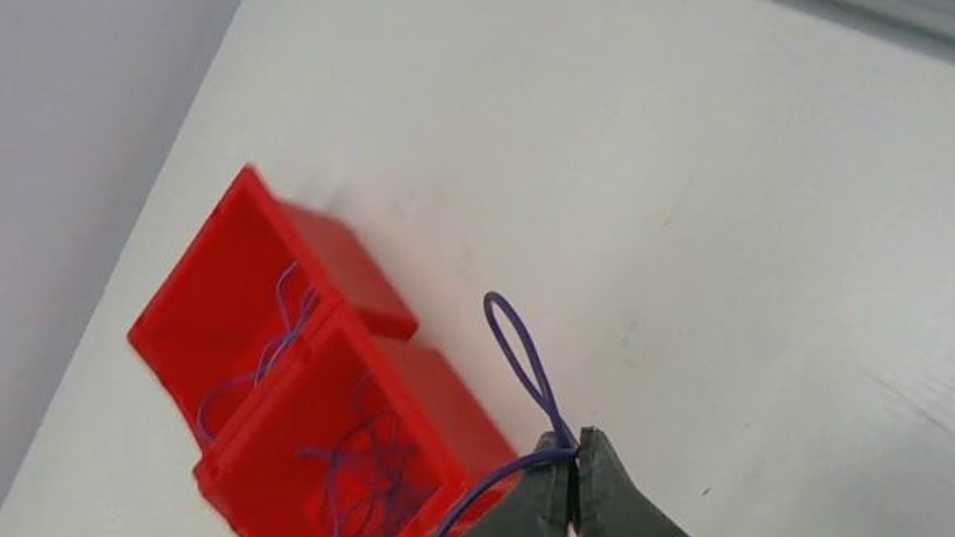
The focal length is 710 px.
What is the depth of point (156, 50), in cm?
56.3
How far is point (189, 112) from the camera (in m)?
0.586
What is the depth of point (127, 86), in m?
0.562
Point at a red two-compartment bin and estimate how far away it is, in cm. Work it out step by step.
Pixel: (341, 427)
Edge pixels: (200, 458), (406, 307)
Span in the image = √((406 - 200)² + (458 - 307)²) = 255 px
True span ≈ 13.9 cm
Distance = focal length × true span / span in the image = 710 × 13.9 / 255 = 38.7 cm
